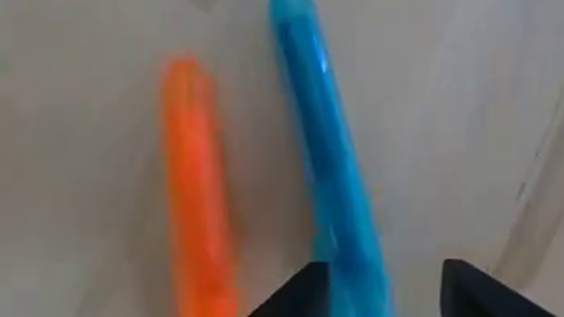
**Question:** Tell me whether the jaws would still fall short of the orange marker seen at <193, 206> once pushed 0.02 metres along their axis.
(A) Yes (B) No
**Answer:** (B)

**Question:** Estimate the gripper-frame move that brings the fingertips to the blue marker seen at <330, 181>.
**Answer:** 0.012 metres left, 0.018 metres up and 0.010 metres forward

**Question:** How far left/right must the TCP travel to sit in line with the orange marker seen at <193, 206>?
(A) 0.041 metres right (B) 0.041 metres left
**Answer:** (B)

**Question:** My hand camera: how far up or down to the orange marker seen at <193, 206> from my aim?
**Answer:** 0.013 metres up

